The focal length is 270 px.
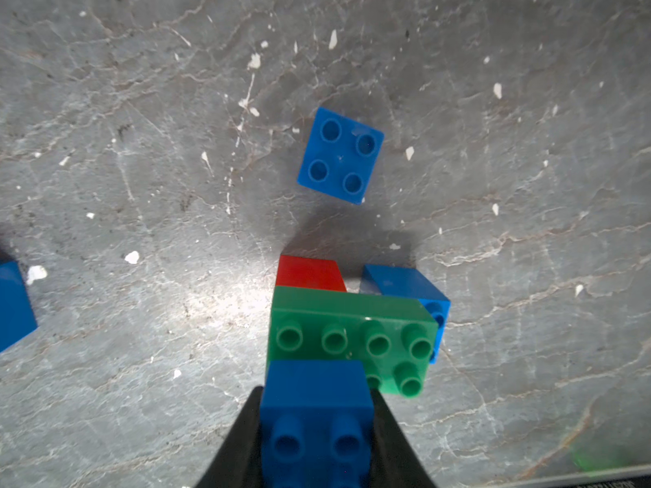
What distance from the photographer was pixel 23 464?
173 mm

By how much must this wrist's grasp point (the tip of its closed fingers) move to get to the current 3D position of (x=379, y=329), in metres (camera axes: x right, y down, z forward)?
(0.022, -0.022, 0.005)

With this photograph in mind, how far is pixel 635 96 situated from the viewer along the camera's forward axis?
0.482ft

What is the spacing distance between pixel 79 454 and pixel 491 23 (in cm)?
33.3

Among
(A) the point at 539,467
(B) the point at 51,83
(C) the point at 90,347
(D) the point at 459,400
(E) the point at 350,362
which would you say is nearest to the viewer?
(E) the point at 350,362

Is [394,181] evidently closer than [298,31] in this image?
No

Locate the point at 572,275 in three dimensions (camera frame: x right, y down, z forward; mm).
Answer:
(151, 18, 172)

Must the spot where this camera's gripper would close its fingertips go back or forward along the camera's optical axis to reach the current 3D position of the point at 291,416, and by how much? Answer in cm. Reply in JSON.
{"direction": "back", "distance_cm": 2.4}

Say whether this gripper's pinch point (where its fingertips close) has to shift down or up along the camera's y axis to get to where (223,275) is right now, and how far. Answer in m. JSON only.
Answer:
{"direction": "up", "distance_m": 0.034}

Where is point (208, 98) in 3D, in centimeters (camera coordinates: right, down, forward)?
(-5.5, -6.4, 12.8)

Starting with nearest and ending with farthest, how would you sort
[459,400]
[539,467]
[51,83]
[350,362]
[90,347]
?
1. [350,362]
2. [51,83]
3. [90,347]
4. [459,400]
5. [539,467]

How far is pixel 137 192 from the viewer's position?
0.446 ft

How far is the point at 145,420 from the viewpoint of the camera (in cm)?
17.3

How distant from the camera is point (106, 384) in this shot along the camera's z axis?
163 millimetres

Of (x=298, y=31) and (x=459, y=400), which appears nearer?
(x=298, y=31)

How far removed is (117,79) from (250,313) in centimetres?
12.5

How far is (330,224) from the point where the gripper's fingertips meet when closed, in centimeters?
8.2

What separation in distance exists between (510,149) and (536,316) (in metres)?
0.10

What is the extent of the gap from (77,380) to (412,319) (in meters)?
0.20

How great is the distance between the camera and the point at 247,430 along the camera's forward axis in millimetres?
74

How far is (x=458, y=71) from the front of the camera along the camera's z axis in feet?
0.45

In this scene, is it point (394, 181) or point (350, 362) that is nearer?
point (350, 362)

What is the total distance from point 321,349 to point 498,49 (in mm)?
154

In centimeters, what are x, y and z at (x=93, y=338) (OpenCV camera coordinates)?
(-13.5, 5.1, 15.5)

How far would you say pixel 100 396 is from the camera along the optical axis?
6.49 inches

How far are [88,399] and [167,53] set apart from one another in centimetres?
19.1

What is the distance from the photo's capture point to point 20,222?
134mm
